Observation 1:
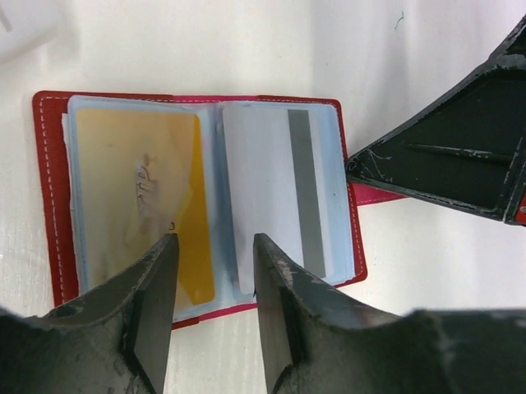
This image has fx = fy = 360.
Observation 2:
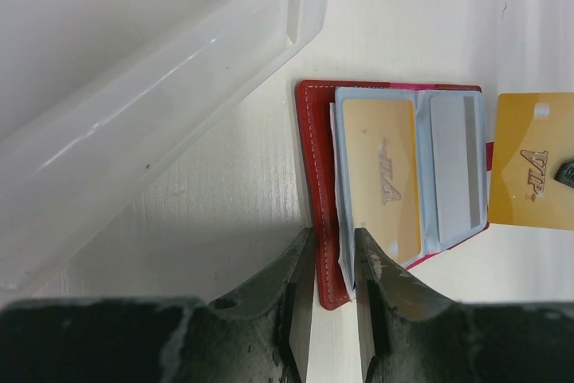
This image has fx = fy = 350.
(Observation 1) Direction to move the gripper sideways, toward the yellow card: left.
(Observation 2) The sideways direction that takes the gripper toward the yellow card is right.
